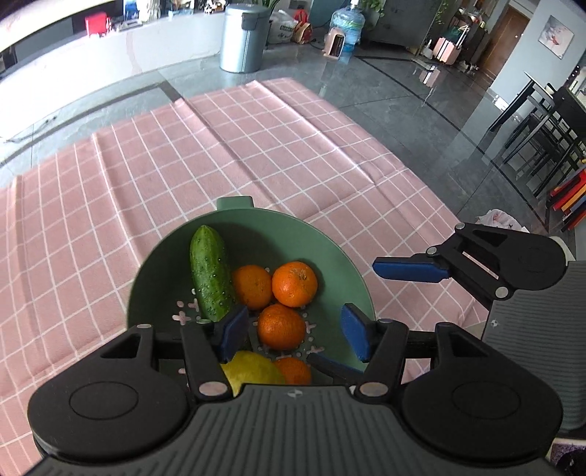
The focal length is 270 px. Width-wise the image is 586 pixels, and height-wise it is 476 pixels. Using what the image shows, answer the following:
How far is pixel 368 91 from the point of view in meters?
1.508

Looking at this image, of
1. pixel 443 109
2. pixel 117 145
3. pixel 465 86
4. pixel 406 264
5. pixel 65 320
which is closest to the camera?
pixel 406 264

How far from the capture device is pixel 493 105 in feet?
8.590

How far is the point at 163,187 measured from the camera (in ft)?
1.059

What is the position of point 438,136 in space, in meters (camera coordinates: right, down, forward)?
(0.904, -0.676, 1.453)

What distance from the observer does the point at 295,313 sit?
24.7 centimetres

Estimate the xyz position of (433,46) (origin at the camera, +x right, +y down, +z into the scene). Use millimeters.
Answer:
(1858, -2658, 2604)

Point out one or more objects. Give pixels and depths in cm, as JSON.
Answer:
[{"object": "grey metal bin", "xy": [243, 38], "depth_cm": 109.8}, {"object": "yellow rounded fruit", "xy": [252, 372], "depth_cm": 16.0}, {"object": "round green plastic colander bowl", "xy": [329, 256], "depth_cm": 24.5}, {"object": "white grid", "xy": [109, 220], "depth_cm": 28.1}, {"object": "bumpy dark green cucumber", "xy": [211, 272], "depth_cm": 21.2}]

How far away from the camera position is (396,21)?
1886 millimetres

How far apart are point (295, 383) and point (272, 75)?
5.130 feet

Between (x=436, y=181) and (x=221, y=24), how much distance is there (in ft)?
4.985

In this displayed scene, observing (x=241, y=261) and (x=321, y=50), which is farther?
(x=321, y=50)

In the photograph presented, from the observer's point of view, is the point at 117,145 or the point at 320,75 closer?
the point at 117,145

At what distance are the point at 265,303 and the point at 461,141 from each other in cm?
189.7

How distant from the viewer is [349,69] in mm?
1659

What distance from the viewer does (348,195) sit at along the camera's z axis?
38.4cm

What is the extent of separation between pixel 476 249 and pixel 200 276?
0.198 metres

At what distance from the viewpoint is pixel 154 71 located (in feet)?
3.847
